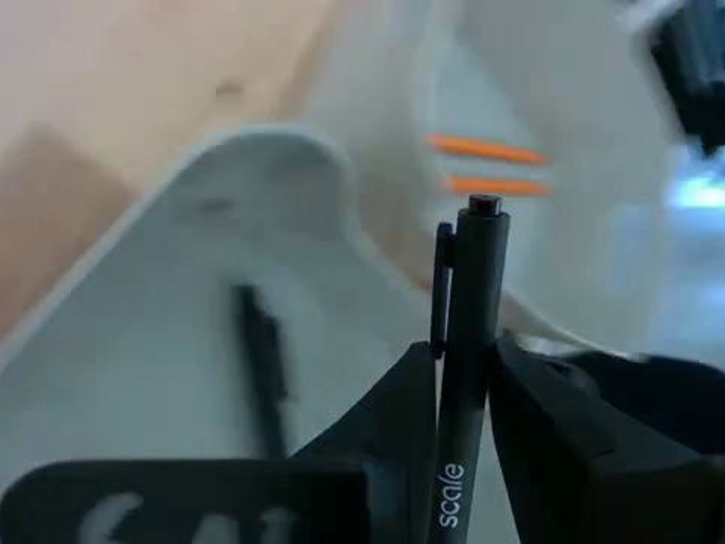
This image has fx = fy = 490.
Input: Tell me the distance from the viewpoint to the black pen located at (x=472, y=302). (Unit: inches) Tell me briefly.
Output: The distance between the lens and the black pen located at (x=472, y=302) is 4 in.
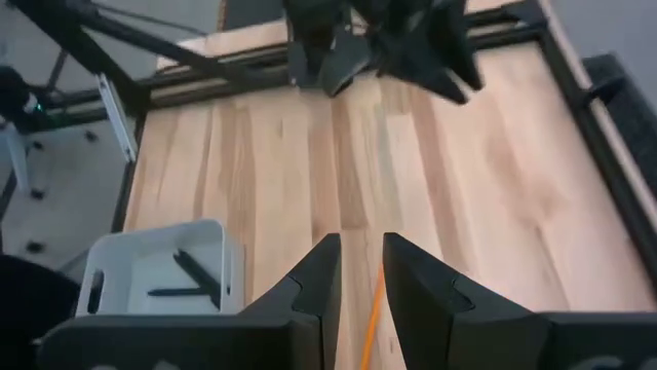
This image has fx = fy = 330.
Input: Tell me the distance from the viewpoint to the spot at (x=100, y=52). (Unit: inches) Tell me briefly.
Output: The distance between the lens and the spot at (x=100, y=52) is 21 in.
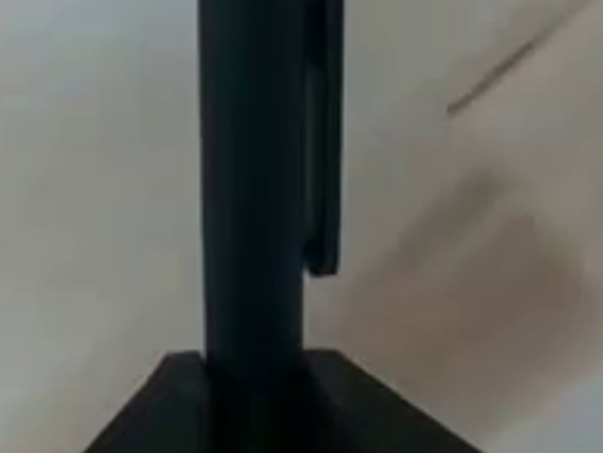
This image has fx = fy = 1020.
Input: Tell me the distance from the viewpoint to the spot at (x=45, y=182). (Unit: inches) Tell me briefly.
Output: The distance between the lens and the spot at (x=45, y=182) is 5 in.
